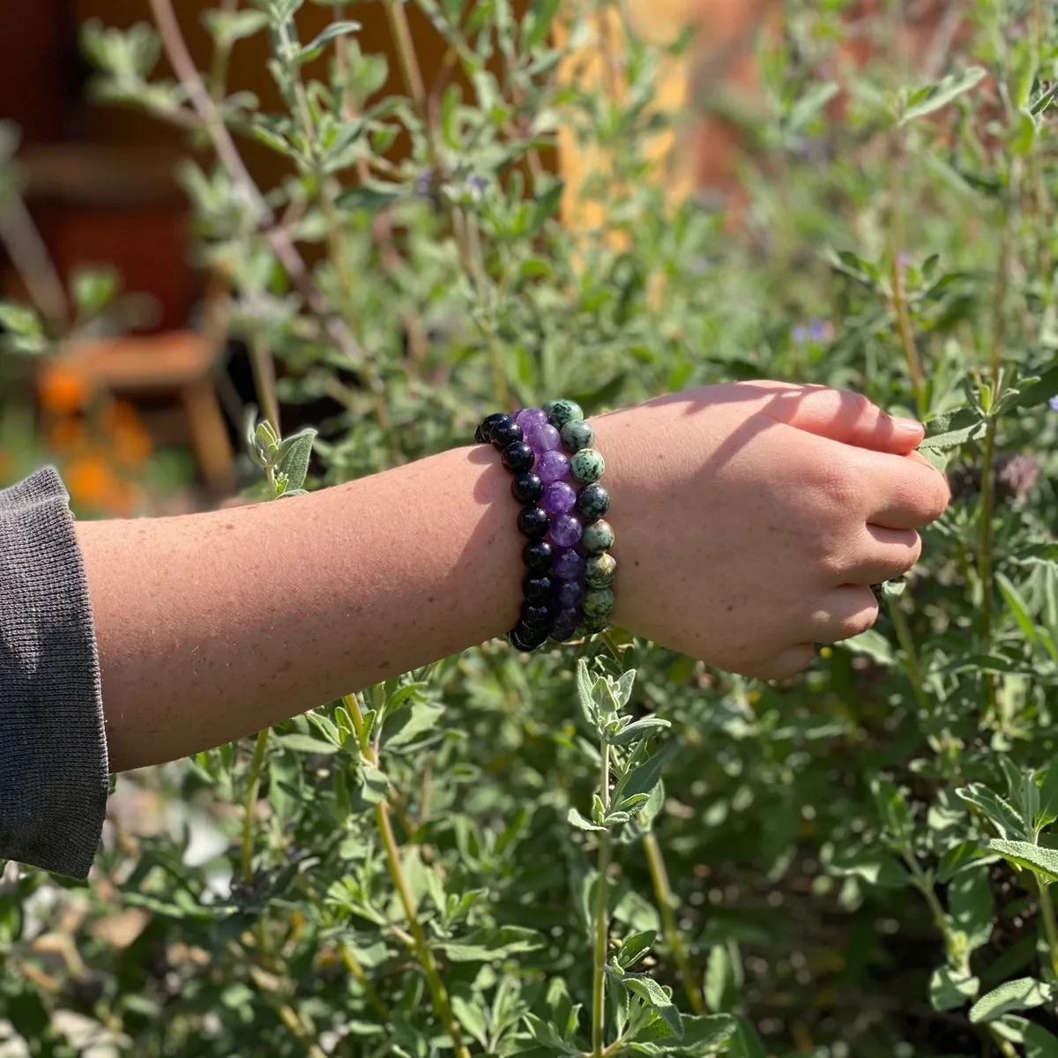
The beaded bracelet seen at (556, 520) — real length? 6.1 centimeters
From the camera, how far is the beaded bracelet seen at (556, 520)? 51.9 centimeters
